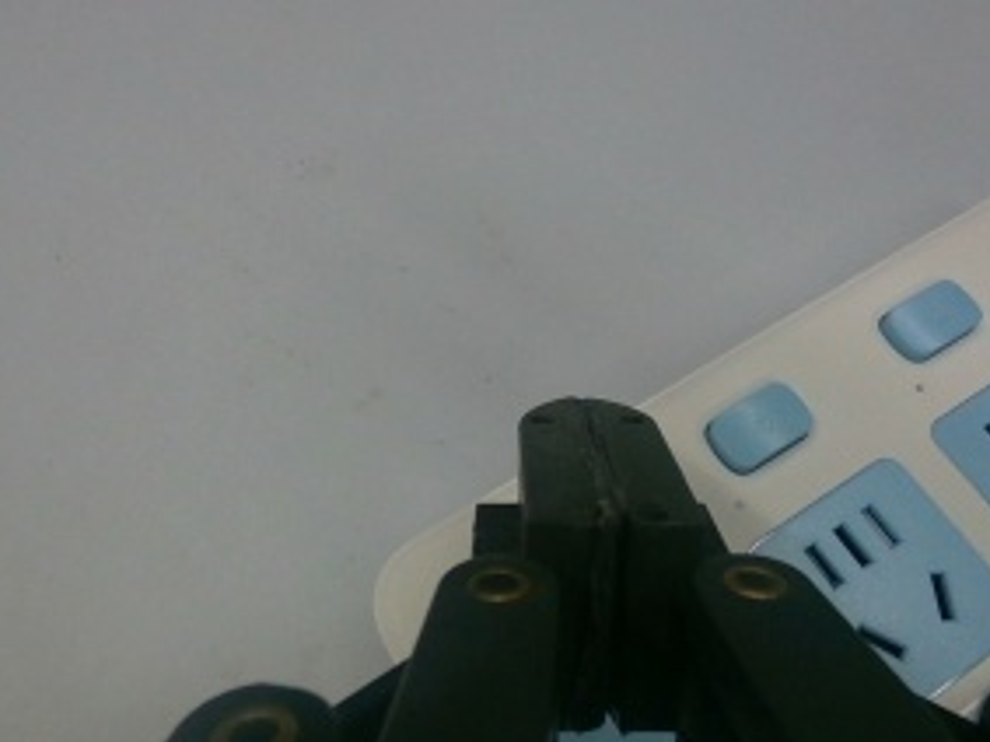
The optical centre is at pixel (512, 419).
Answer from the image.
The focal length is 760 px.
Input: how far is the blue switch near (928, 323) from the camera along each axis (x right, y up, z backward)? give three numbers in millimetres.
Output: (78, 18, -141)
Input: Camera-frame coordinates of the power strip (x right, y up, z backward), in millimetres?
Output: (80, -4, -134)
